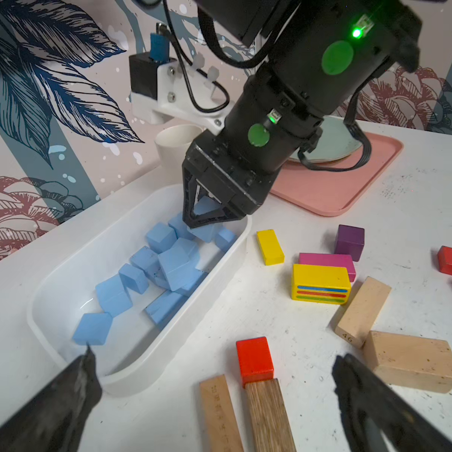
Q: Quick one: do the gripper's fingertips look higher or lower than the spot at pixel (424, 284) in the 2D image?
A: lower
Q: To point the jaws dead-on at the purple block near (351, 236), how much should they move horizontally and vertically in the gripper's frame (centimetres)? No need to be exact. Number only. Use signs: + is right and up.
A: 17, -7
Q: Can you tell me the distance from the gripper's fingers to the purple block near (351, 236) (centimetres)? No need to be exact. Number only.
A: 28
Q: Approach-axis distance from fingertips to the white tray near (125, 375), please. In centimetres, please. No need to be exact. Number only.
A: 6
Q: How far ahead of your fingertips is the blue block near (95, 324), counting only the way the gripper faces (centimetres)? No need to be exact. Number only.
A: 14
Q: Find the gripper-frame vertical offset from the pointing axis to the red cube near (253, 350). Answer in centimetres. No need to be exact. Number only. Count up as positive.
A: -12
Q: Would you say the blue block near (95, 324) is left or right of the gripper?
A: left
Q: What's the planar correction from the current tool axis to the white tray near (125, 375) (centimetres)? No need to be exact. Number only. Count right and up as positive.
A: -7, -10
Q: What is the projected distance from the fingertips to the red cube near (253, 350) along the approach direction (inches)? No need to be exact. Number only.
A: 4
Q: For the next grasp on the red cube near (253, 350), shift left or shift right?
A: right
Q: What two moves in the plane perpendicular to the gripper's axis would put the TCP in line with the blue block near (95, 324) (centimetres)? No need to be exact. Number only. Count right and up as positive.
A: -13, -14
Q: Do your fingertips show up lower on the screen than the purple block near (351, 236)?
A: yes
